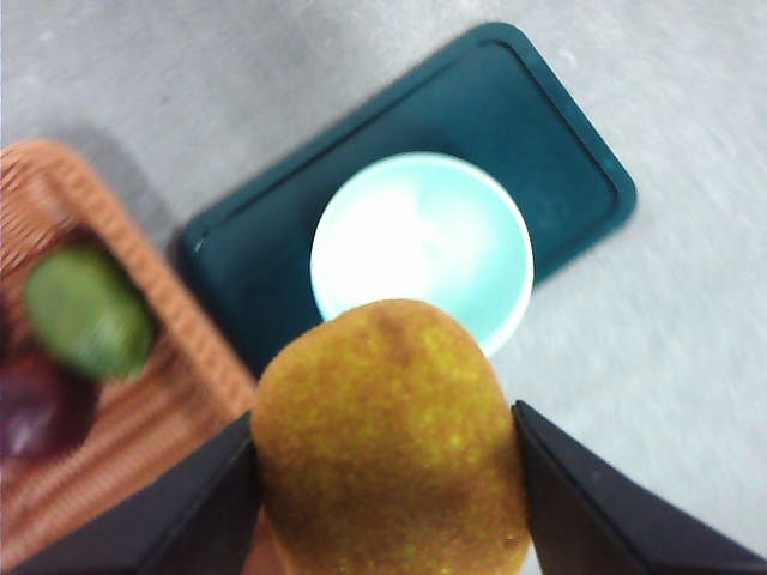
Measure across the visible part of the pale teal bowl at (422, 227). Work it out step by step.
Actual size ≈ 12.0 cm
Edges: (320, 222), (533, 269)
Apparent size = √((533 - 320)² + (269 - 222)²) = 218 px
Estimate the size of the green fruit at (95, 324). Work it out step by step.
Actual size ≈ 7.7 cm
Edges: (45, 259), (134, 375)
Apparent size = √((134 - 45)² + (375 - 259)²) = 146 px
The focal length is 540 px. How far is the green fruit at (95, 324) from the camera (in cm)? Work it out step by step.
Depth = focal length · actual size / apparent size = 540 · 7.7 / 146 = 28.5 cm
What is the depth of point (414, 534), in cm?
8.9
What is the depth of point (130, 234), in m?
0.290
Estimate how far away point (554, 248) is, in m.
0.355
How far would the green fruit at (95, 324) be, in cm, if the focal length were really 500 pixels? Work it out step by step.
Depth = focal length · actual size / apparent size = 500 · 7.7 / 146 = 26.4 cm
